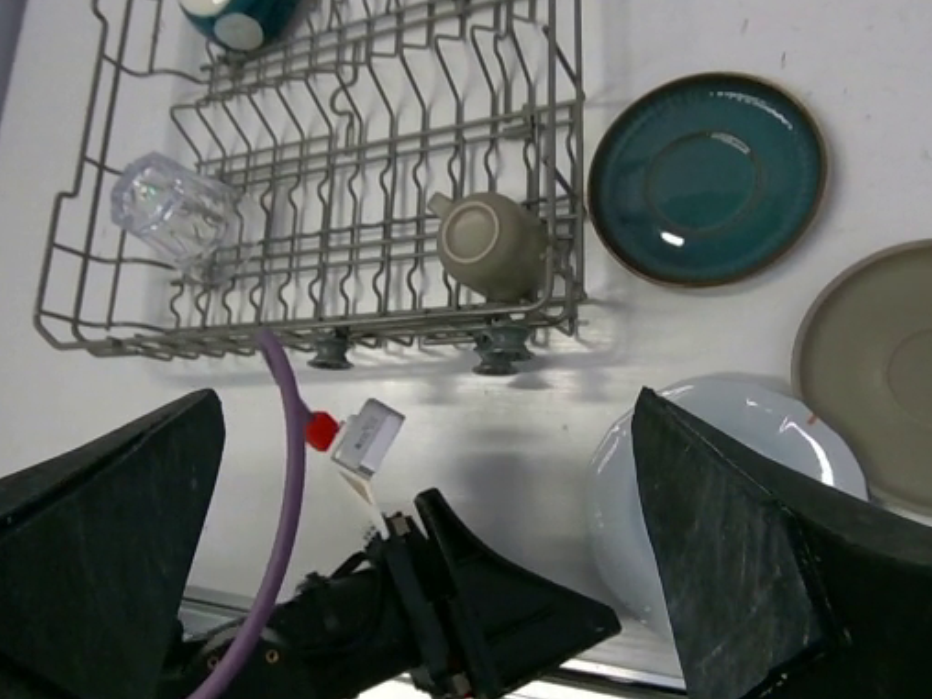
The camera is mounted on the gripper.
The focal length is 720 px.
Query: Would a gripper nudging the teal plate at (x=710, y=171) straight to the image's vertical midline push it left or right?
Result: left
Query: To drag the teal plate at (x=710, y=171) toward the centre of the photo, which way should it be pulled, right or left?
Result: left
